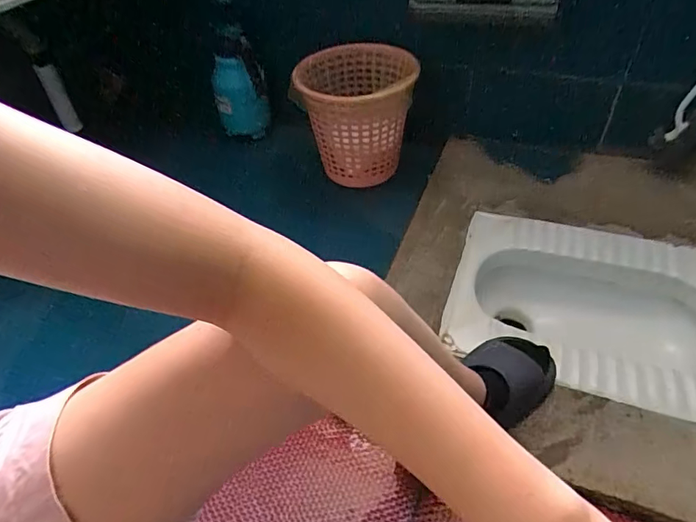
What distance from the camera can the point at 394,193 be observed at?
3.796ft

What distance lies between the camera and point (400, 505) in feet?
2.056

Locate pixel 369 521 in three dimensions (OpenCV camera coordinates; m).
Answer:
(0.029, 0.350, 0.616)

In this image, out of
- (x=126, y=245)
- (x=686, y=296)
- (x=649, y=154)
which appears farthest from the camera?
(x=649, y=154)

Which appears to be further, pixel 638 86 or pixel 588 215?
pixel 588 215

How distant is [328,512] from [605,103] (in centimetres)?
94.8

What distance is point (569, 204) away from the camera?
3.701ft

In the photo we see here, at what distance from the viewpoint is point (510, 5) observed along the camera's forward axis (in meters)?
0.809

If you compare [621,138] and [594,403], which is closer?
[594,403]

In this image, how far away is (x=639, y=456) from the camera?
2.076ft

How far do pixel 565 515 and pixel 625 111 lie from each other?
39.81 inches

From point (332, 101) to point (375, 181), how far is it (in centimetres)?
26.4

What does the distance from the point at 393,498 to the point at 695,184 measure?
3.022ft

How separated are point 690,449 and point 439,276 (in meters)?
0.445

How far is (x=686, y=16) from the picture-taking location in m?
0.783

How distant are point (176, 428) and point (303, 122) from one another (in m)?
0.854

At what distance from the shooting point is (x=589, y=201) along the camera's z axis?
1104 mm

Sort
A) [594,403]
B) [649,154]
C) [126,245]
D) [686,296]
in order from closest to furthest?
[126,245] → [594,403] → [686,296] → [649,154]

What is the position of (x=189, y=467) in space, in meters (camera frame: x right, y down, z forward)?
(-0.111, 0.145, 0.322)

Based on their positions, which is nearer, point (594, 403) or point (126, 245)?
point (126, 245)

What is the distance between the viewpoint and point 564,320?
2.923 ft

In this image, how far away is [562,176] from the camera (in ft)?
3.596

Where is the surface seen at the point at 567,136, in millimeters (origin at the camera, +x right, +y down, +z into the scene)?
(514, -292, 1073)
